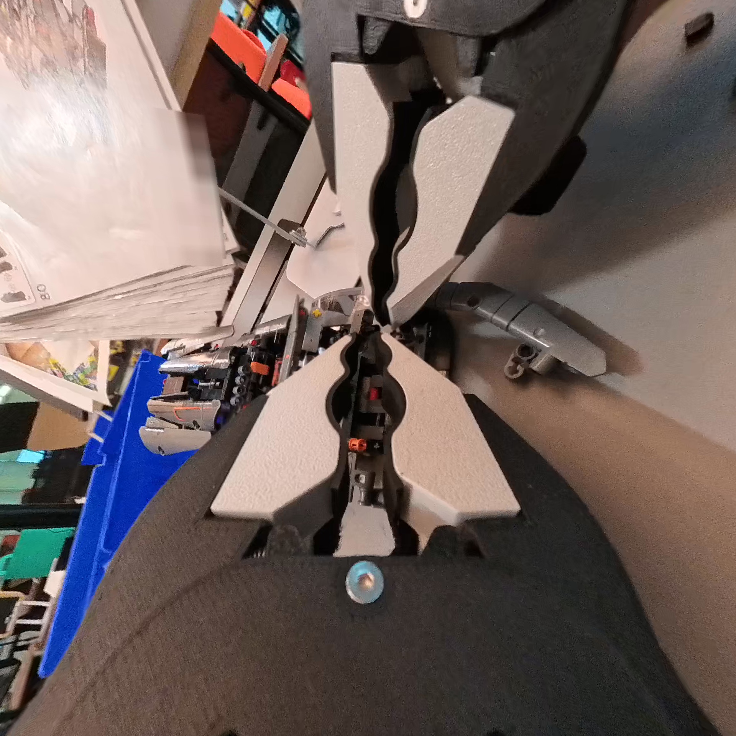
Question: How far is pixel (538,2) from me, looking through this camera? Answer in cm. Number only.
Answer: 6

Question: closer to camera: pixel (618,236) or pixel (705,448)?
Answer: pixel (705,448)

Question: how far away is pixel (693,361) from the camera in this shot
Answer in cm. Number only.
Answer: 10

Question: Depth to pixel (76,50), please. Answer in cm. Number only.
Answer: 13

